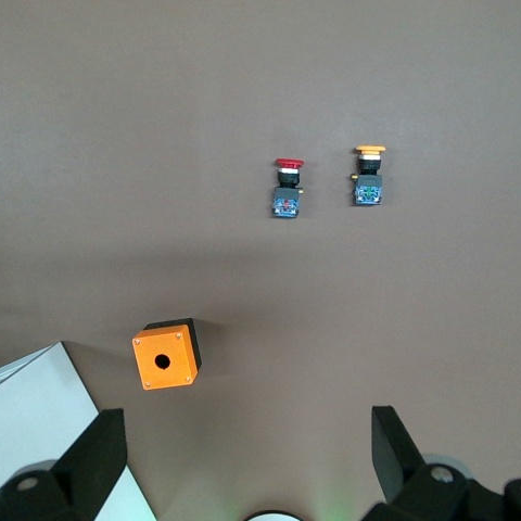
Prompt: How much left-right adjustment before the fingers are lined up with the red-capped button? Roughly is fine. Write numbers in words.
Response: Right by twenty-nine millimetres.

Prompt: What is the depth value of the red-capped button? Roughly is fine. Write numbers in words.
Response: Five hundred fifty-five millimetres.

